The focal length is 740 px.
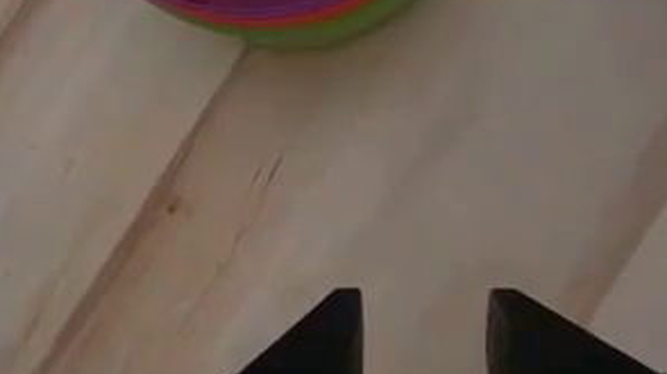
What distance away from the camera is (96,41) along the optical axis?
258mm

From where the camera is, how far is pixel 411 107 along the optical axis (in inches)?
9.38

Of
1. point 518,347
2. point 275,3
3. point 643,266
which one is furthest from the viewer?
point 275,3

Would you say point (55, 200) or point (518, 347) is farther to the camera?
point (55, 200)

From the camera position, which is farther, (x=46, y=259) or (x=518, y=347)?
(x=46, y=259)

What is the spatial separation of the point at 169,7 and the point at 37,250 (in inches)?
4.09

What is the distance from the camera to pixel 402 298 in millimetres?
231

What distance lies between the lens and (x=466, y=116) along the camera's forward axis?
0.772 feet

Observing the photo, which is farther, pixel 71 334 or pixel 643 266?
pixel 71 334

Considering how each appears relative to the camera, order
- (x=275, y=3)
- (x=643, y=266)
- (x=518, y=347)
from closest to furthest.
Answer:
(x=518, y=347)
(x=643, y=266)
(x=275, y=3)

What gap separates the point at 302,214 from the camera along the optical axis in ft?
0.784

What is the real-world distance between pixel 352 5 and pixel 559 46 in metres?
0.078

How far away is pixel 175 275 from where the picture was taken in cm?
24.3

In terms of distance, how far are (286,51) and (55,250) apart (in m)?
0.103

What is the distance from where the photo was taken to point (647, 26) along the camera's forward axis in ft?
0.755

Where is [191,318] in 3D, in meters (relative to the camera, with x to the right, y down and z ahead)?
(-0.046, 0.043, 0.240)

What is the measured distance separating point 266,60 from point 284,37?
35 mm

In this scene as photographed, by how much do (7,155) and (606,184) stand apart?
0.200 meters

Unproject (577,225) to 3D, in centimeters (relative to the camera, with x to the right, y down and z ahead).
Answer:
(7.6, 1.2, 22.5)

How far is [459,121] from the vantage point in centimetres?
23.5

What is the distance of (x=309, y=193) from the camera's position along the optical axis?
240 millimetres

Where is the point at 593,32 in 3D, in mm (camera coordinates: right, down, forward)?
(83, -49, 232)
